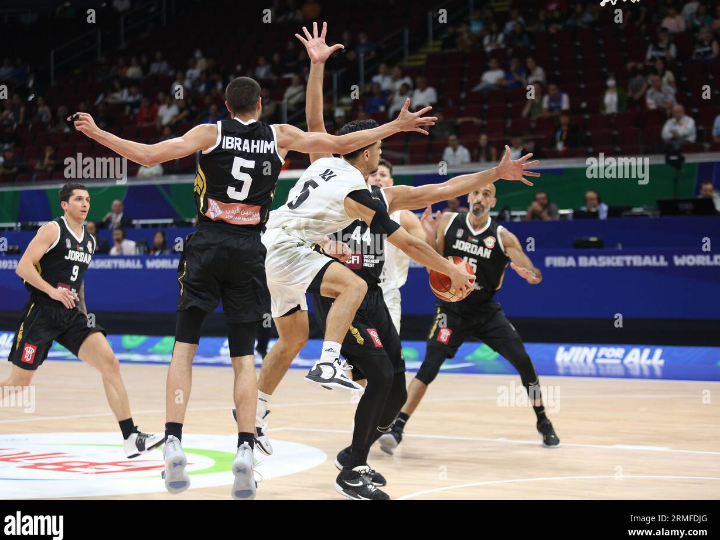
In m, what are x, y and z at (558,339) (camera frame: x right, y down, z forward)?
(2.87, 1.01, 14.10)

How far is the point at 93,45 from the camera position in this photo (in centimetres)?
2795

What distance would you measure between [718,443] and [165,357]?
9.86m

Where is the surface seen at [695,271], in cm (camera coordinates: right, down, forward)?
(455, 2, 1318)

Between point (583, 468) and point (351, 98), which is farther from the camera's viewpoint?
point (351, 98)

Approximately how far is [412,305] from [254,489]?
389 inches

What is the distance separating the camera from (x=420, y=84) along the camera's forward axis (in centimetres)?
1925

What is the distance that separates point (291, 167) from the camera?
18.2 meters

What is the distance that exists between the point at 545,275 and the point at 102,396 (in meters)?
6.60

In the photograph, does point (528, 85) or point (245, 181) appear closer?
point (245, 181)

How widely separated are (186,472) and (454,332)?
10.4ft

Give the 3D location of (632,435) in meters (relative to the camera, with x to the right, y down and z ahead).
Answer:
(2.30, 1.39, 8.19)

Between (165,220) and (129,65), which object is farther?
(129,65)

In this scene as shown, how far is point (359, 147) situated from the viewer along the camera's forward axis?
5.80 metres

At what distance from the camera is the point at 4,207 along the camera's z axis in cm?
1927

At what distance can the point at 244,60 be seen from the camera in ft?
78.5

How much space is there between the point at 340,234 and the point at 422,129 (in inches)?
42.1

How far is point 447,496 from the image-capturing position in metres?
5.58

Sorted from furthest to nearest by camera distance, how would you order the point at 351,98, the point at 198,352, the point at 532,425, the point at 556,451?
the point at 351,98
the point at 198,352
the point at 532,425
the point at 556,451

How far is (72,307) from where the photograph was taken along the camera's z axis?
7251 millimetres

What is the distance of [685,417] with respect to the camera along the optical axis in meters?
9.16
